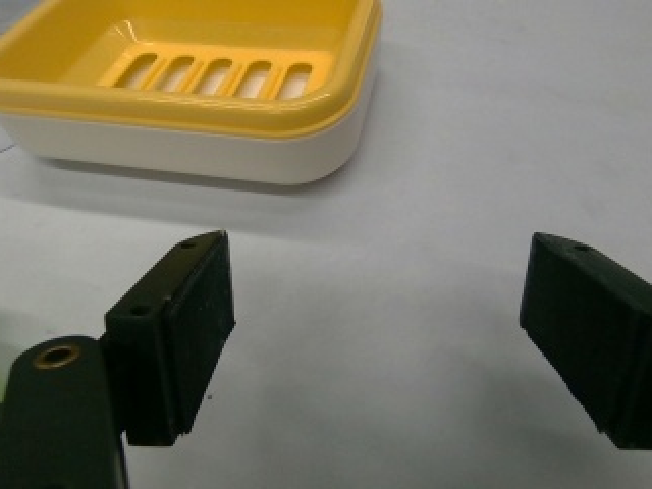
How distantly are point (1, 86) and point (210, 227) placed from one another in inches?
3.07

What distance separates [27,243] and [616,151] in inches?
8.16

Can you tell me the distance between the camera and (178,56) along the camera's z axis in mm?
193

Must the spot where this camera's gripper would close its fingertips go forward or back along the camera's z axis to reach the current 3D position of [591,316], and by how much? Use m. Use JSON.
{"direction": "back", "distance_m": 0.036}

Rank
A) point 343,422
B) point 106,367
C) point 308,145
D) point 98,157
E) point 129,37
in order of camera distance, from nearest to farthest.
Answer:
point 106,367 < point 343,422 < point 308,145 < point 98,157 < point 129,37

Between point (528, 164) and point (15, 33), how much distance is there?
0.622ft

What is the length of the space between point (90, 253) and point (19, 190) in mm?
47

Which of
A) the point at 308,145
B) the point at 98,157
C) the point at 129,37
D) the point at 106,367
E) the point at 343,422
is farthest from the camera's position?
the point at 129,37

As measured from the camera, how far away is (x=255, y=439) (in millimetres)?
107

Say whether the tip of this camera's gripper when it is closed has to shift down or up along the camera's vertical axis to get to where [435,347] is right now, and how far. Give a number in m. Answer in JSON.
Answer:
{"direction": "down", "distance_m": 0.019}

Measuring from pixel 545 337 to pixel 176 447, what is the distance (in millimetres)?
88

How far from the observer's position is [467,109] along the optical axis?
0.17 metres

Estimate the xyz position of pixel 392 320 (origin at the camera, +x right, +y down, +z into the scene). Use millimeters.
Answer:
(19, 21, 123)

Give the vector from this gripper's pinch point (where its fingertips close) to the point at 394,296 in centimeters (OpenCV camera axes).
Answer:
(0.8, 0.6, 1.6)

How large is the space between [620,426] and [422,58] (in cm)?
17.1

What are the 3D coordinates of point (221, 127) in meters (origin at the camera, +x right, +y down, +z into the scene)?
(-0.031, -0.034, 0.130)

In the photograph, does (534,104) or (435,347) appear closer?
(435,347)

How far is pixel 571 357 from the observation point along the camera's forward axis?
0.266ft

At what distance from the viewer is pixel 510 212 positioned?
0.14 metres

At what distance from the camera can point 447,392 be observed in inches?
4.35

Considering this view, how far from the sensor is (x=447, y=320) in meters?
0.12

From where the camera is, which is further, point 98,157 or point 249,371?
point 98,157

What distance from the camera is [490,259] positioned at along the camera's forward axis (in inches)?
5.22

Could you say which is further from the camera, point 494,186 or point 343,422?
point 494,186

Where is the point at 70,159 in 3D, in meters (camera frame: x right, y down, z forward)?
(-0.092, -0.030, 0.161)

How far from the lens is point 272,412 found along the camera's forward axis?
0.11 metres

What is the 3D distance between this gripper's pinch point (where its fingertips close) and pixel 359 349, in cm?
2.1
